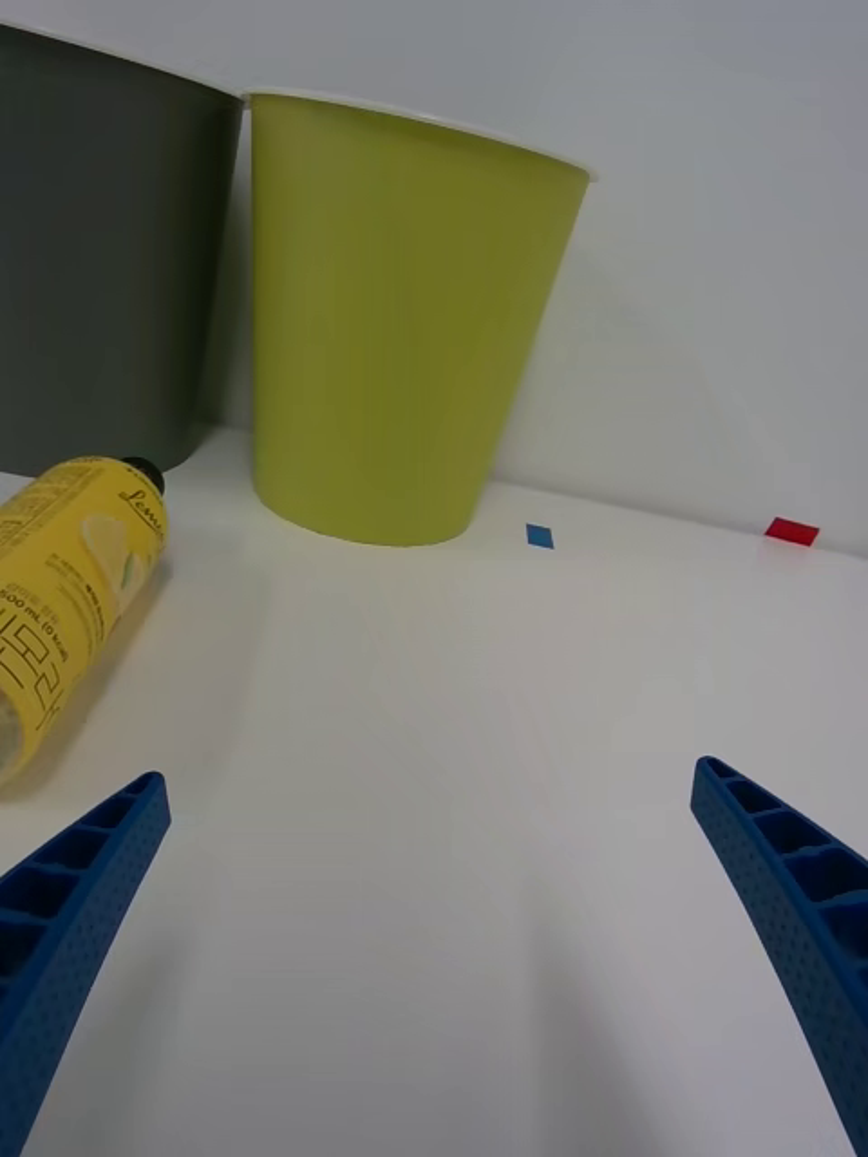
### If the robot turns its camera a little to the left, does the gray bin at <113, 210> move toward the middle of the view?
yes

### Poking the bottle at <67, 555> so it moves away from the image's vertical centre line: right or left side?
right

